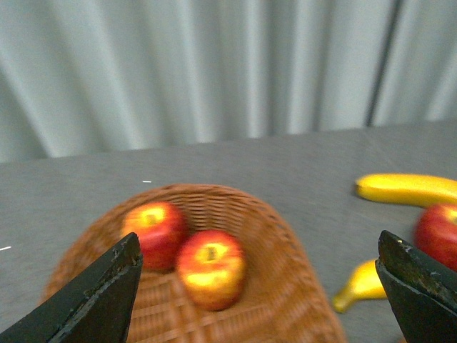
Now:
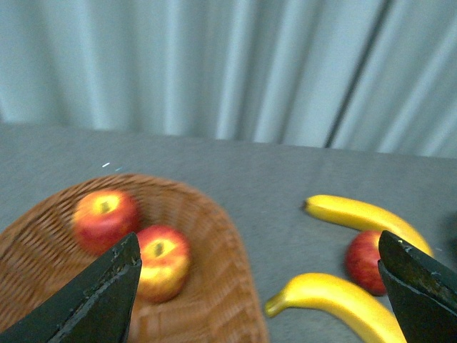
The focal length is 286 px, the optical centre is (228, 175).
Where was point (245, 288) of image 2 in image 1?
[308, 284]
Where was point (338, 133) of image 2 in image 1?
[378, 108]
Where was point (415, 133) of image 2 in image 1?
out of view
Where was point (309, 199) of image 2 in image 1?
[359, 182]
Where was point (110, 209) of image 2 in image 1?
[156, 220]
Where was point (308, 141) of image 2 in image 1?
[347, 123]
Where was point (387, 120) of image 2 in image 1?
[431, 84]
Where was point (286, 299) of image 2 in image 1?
[355, 291]
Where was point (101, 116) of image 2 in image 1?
[135, 136]
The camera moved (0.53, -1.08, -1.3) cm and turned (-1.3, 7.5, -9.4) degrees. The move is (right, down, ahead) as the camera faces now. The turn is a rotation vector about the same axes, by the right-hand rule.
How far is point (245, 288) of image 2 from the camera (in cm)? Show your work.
Same point in image 1: (308, 284)
Lens distortion: small
Without the rotation = (308, 284) rotated by (1.3, -7.5, 9.4) degrees = (251, 282)
Parallax in x = 251 - 245 = 6 px, too small to triangulate
Depth ≈ 26.3 cm
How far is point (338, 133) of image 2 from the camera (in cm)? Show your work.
Same point in image 1: (378, 108)
Lens distortion: small
Without the rotation = (378, 108) rotated by (1.3, -7.5, 9.4) degrees = (342, 126)
Parallax in y = 126 - 133 = -7 px, too small to triangulate
Depth ≈ 61.2 cm
